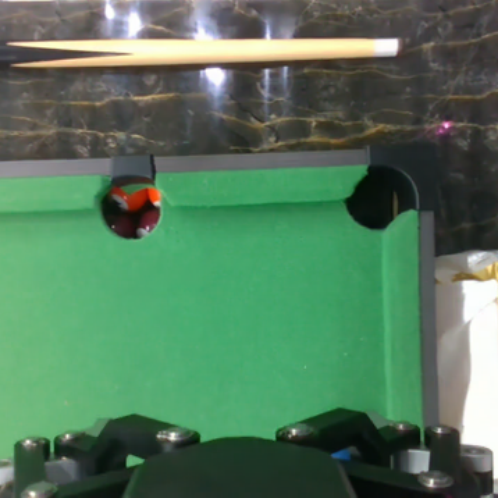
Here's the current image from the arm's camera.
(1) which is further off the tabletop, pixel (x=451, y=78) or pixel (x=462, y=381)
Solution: pixel (x=462, y=381)
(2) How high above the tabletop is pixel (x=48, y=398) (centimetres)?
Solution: 5.4
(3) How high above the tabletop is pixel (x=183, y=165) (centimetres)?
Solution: 6.9
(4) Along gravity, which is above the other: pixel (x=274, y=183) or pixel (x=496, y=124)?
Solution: pixel (x=274, y=183)
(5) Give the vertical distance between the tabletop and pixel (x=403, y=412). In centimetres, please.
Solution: 6.9
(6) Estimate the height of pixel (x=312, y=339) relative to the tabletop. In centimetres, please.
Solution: 5.5
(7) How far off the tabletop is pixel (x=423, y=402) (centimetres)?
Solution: 7.4
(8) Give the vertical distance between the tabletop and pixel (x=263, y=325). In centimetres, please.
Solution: 5.4
